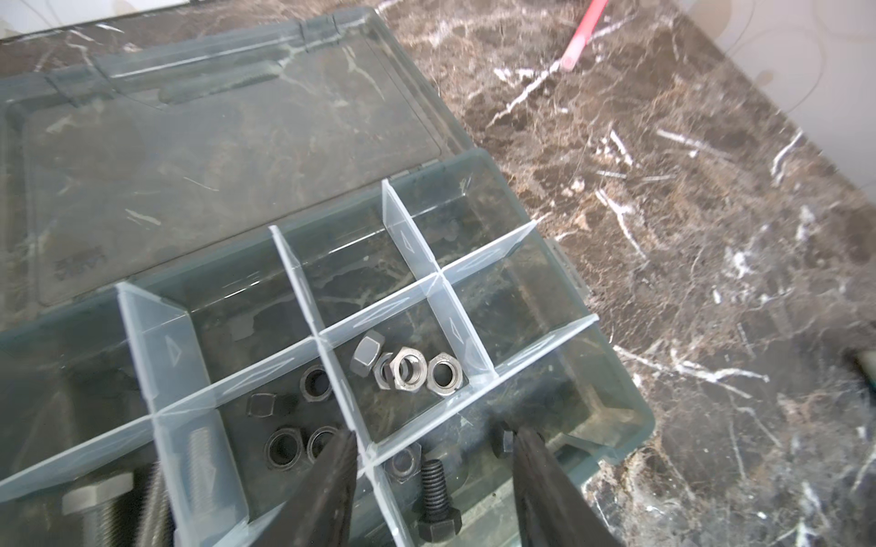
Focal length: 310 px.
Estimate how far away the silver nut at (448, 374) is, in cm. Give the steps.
Real span ≈ 2.4 cm
Endpoints: (427, 372), (463, 376)
Apparent span = √((463 − 427)² + (376 − 372)²) = 36 px
Depth = focal length × real span / apparent span = 310 × 2.4 / 36 = 20.7 cm
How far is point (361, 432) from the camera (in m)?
0.15
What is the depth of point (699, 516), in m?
0.21
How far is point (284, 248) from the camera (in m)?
0.17
